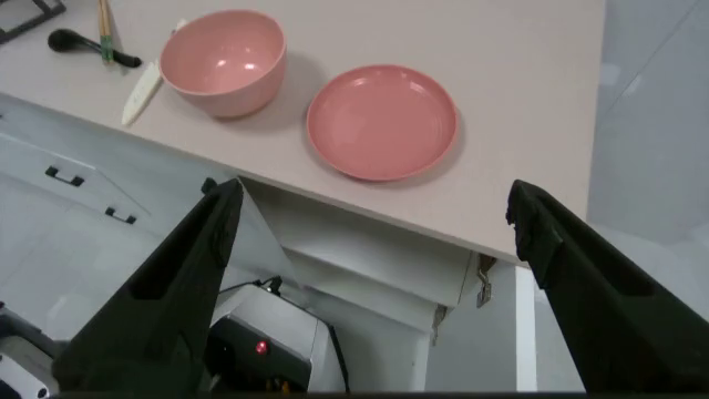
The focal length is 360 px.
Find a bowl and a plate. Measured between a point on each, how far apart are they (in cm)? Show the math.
Bowl: at (223, 57), depth ≈ 46.0 cm
Plate: at (382, 120), depth ≈ 42.8 cm
Offset across the image ≈ 21.9 cm
Depth offset = 46.0 - 42.8 = 3.2 cm
Distance = √(offset across the image² + depth offset²) = √(21.9² + 3.2²) = 22.1 cm
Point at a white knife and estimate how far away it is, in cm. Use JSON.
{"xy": [149, 82], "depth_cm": 48.1}
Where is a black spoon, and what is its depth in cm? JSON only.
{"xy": [64, 40], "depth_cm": 52.1}
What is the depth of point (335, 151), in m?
0.41
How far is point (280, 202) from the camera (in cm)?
78.4
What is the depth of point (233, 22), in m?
0.44
